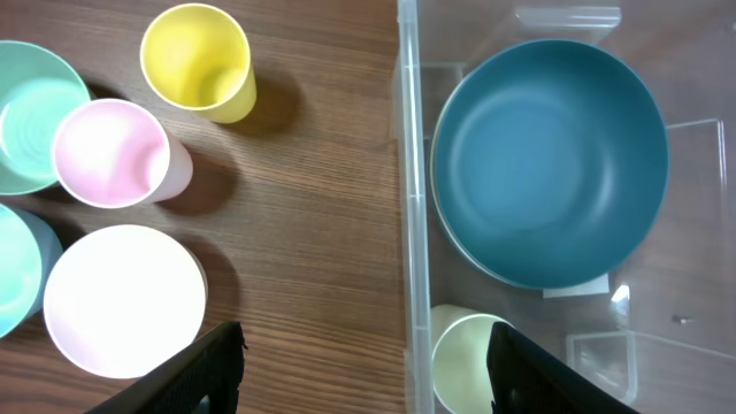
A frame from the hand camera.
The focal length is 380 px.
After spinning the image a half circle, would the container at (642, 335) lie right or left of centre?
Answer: left
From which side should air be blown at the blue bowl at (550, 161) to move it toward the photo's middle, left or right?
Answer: right
